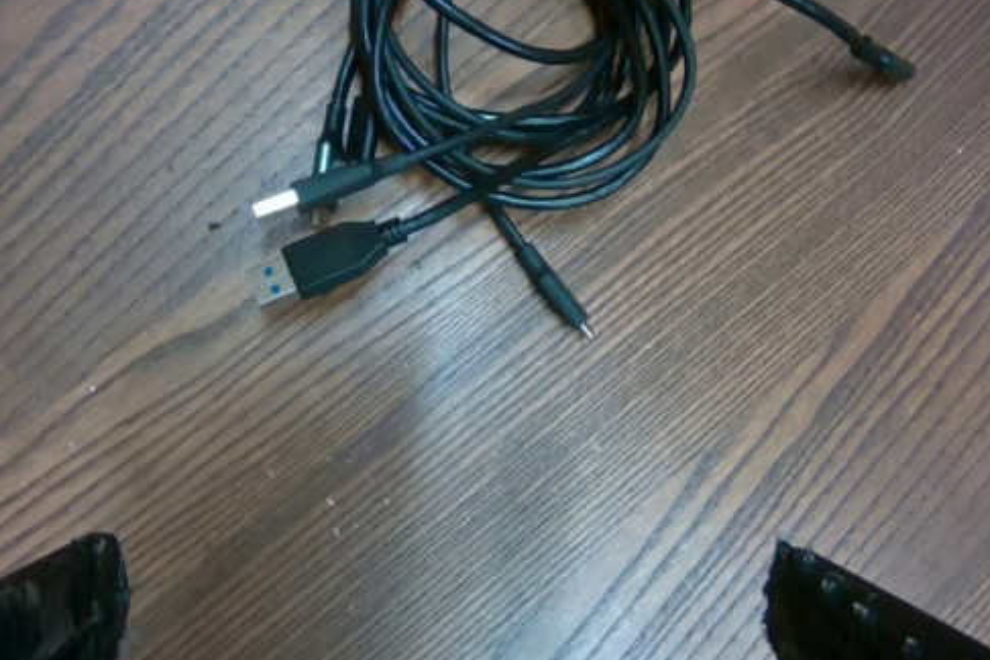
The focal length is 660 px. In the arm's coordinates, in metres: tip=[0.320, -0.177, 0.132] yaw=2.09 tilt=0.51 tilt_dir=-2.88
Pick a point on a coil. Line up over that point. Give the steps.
Coil: pixel (516, 96)
Where the gripper would land: (400, 448)
Error right in the image: about 0.041 m
Error up in the image: about 0.128 m
Image right, in the arm's axes = (cos(yaw), sin(yaw)) = (cos(2.09), sin(2.09)) = (-0.496, 0.868)
Image up, in the arm's axes = (-sin(yaw), cos(yaw)) = (-0.868, -0.496)
Move = error right * image right + error up * image up = 0.041 * (-0.496, 0.868) + 0.128 * (-0.868, -0.496) = (-0.131, -0.028) m
Target = tip + move = (0.320, -0.177) + (-0.131, -0.028) = (0.189, -0.205) m
Distance to move = sqrt((-0.131)^2 + (-0.028)^2) = 0.134 m
Lined up before the move (within 0.02 m)? 0.134 >= 0.02, so no
